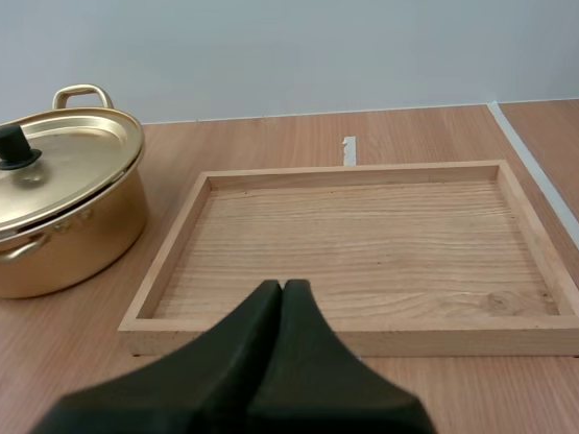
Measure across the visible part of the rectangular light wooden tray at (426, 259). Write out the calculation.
Real size: about 26.0 cm
Edge pixels: (155, 258), (559, 258)
Size in pixels = 559 - 155 = 404 px
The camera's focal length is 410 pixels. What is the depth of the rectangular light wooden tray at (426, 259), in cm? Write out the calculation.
Depth = focal length * real size / size in pixels = 410 * 26.0 / 404 = 26.4 cm
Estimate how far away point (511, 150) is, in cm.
38.4
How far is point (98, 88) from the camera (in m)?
0.363
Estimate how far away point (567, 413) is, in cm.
19.6
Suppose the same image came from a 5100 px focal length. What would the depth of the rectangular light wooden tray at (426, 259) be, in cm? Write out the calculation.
Depth = focal length * real size / size in pixels = 5100 * 26.0 / 404 = 328.2 cm
